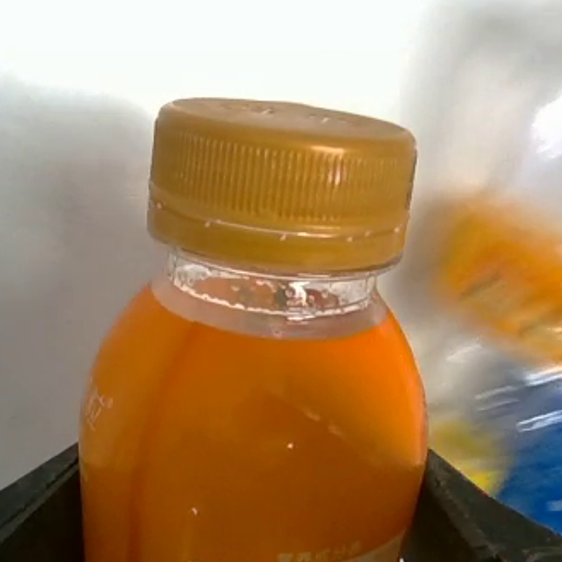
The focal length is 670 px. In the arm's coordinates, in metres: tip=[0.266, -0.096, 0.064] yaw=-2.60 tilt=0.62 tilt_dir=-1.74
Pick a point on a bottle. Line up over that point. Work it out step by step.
Bottle: pixel (253, 443)
Spot straight below the gripper: (253, 455)
Offset right in the picture ≈ -0.018 m
Offset up in the picture ≈ 0.032 m
Picture right, in the arm's axes = (cos(yaw), sin(yaw)) = (cos(-2.60), sin(-2.60)) = (-0.857, -0.516)
Picture up, in the arm's axes = (-sin(yaw), cos(yaw)) = (0.516, -0.857)
Move = offset right × picture right + offset up × picture up = -0.018 × (-0.857, -0.516) + 0.032 × (0.516, -0.857) = (0.032, -0.018) m
Target = tip + move = (0.266, -0.096) + (0.032, -0.018) = (0.298, -0.114) m
Distance to move = √(0.032² + (-0.018)²) = 0.037 m
Lined up before the move (within 0.02 m)? 0.037 ≥ 0.02, so no
